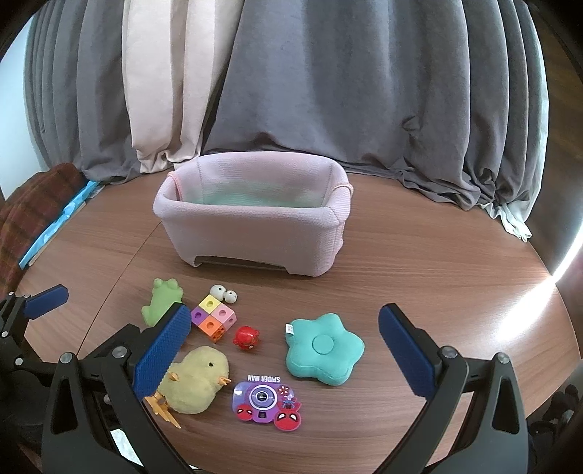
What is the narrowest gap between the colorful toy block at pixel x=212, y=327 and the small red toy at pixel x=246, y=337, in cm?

2

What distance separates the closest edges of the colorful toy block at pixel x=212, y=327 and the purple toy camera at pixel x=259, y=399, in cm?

6

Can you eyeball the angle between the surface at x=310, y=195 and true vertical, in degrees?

13

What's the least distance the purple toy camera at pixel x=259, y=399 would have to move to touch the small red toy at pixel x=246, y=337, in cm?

3

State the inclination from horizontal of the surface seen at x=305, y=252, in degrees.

82

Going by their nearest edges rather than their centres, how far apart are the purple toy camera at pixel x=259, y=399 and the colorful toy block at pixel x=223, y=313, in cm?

6

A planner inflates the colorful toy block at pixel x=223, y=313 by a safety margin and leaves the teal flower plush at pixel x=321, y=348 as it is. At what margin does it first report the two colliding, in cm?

6

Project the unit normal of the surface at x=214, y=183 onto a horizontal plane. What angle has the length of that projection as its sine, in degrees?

79

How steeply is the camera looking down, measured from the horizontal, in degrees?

40

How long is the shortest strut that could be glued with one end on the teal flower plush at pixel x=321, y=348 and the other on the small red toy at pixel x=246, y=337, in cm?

3

